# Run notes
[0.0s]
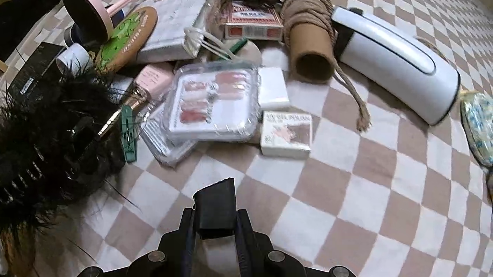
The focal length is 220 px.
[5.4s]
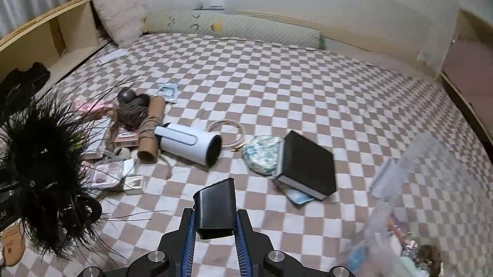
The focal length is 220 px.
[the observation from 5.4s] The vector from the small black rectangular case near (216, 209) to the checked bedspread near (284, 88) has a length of 60.6 centimetres.
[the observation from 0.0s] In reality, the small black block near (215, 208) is 2.1 centimetres wide.
